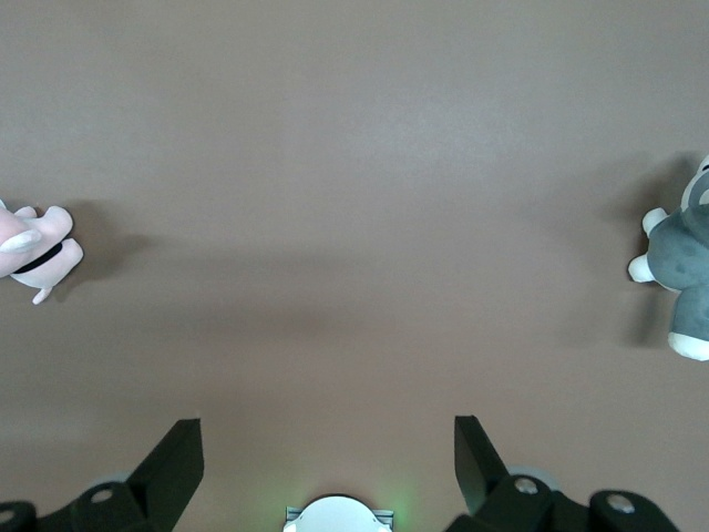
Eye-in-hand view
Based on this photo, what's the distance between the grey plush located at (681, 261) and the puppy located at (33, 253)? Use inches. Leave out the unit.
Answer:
34.3
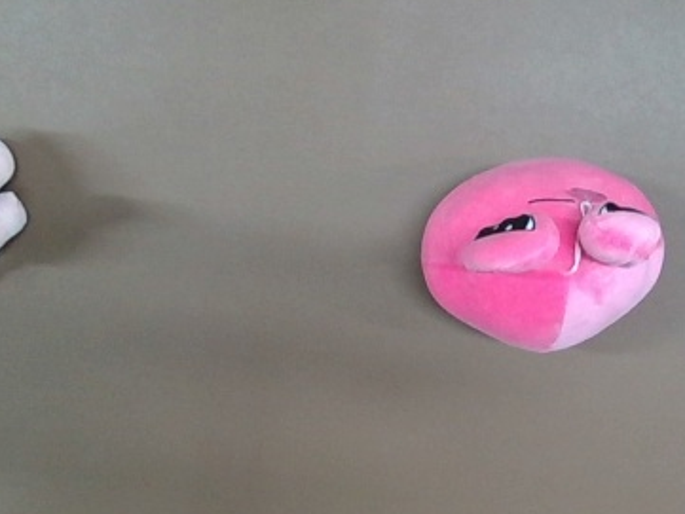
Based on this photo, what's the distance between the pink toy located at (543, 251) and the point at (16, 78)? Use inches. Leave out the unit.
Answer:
20.6
